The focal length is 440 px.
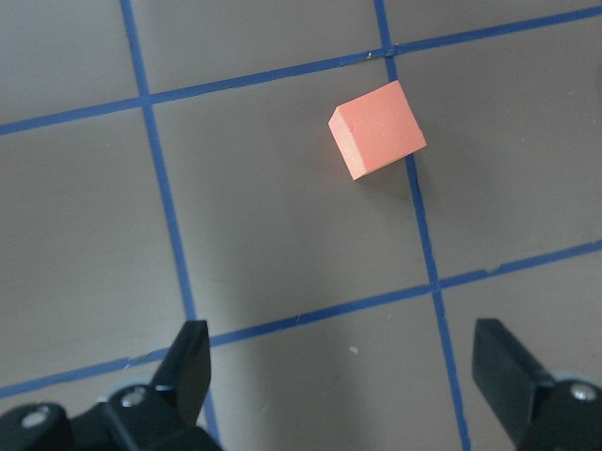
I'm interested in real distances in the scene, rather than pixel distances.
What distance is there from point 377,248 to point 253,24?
0.825 ft

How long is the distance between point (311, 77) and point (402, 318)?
25.6 centimetres

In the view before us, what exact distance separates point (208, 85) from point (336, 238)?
19.3 centimetres

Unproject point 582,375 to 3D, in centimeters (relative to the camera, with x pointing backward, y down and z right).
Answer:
(-45.4, 15.7, 28.4)

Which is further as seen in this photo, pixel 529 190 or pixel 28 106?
pixel 529 190

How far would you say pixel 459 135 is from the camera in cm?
44.5

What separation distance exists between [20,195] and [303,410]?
338mm

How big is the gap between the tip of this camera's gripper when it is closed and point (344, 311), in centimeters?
28.0

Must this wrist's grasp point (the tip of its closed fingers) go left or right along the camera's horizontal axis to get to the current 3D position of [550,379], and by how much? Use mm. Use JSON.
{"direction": "right", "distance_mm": 48}

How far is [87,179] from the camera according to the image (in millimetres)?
416

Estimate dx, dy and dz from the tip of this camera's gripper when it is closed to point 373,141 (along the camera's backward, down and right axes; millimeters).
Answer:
(-217, -109, 44)

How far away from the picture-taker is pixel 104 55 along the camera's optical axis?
1.372 feet

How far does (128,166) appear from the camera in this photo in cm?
41.9

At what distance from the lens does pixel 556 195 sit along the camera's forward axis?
0.45m

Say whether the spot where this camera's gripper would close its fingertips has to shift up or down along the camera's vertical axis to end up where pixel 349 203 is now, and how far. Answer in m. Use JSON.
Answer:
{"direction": "up", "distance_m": 0.059}

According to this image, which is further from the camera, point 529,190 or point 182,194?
point 529,190

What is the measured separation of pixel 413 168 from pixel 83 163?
0.32 meters

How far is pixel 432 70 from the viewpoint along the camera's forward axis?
1.455 feet

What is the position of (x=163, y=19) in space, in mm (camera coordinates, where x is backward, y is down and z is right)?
(-423, -198, -140)

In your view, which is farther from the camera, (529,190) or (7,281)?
(529,190)

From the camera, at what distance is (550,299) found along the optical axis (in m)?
0.45

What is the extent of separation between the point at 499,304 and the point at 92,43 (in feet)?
1.56

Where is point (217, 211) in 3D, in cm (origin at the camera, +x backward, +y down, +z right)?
(-42.6, -1.2, -8.8)

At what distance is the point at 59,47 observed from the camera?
0.41m

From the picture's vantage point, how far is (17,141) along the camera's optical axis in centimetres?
41.2
